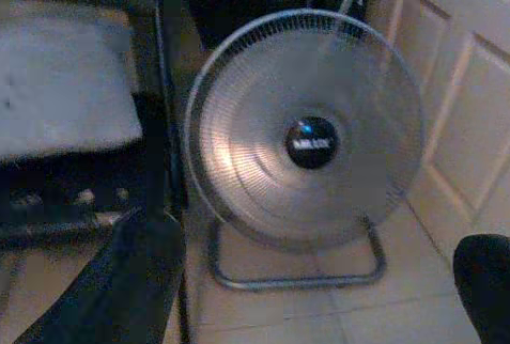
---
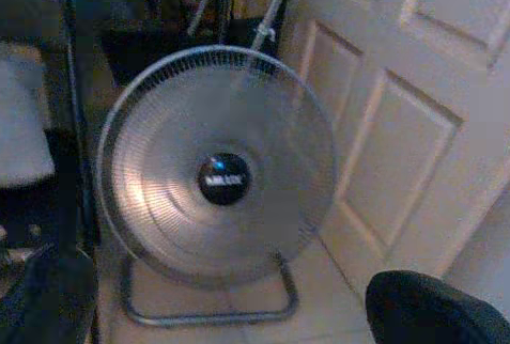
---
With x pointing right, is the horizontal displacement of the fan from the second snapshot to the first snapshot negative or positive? positive
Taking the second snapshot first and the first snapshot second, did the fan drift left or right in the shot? right
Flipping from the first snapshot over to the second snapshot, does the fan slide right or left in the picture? left
